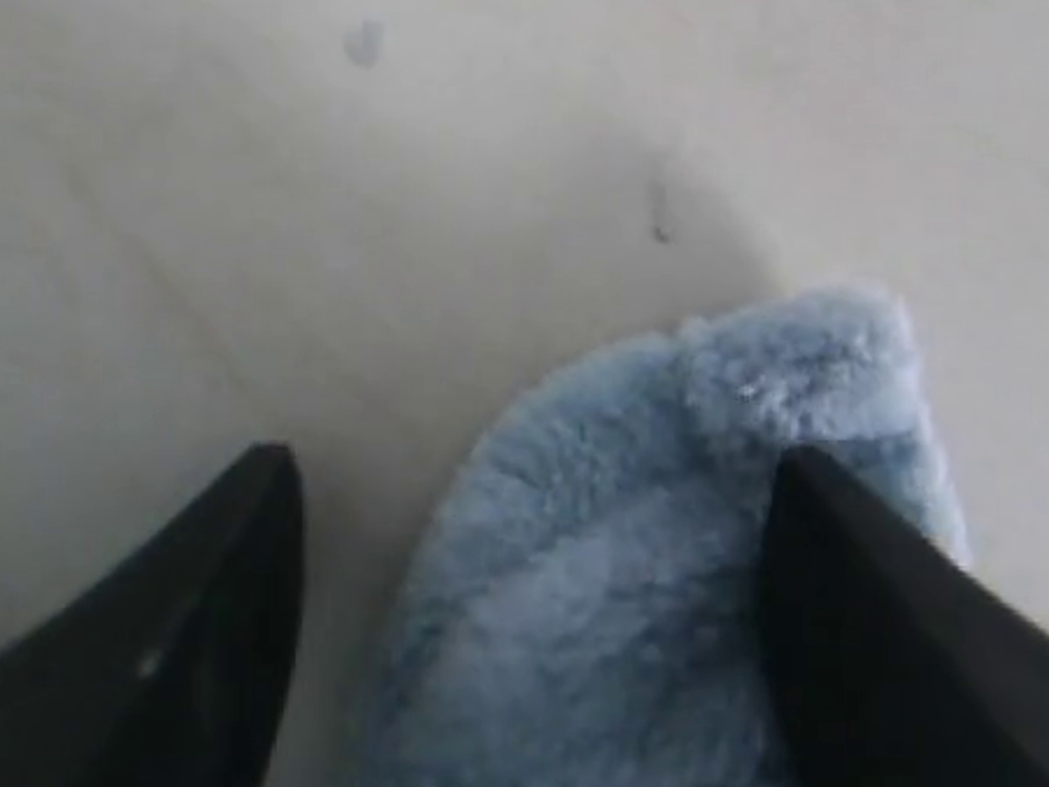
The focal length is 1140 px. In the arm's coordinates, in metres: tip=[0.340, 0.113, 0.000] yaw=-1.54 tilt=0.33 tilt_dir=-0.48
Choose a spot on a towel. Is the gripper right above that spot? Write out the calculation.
Towel: at (573, 685)
Where the gripper would land: (540, 530)
Gap right in the image ≈ 0.002 m
Gap up in the image ≈ -0.011 m
Image right, in the arm's axes = (cos(yaw), sin(yaw)) = (cos(-1.54), sin(-1.54)) = (0.031, -1.000)
Image up, in the arm's axes = (-sin(yaw), cos(yaw)) = (1.000, 0.031)
Move = gap right * image right + gap up * image up = 0.002 * (0.031, -1.000) + (-0.011) * (1.000, 0.031) = (-0.011, -0.002) m
Target = tip + move = (0.340, 0.113) + (-0.011, -0.002) = (0.329, 0.111) m
Length of the move = sqrt((-0.011)^2 + (-0.002)^2) = 0.011 m
Lined up (within 0.02 m)? 0.011 < 0.02, so yes
